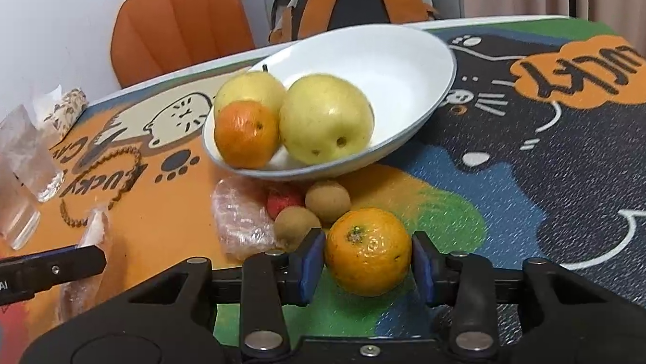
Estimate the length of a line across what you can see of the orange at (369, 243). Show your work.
Real span: about 3.3 cm
Endpoints: (361, 295), (375, 208)
Apparent span = sqrt((375 - 361)^2 + (295 - 208)^2) = 88 px
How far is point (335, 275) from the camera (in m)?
0.126
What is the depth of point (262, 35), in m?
1.043
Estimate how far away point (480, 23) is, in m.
0.382
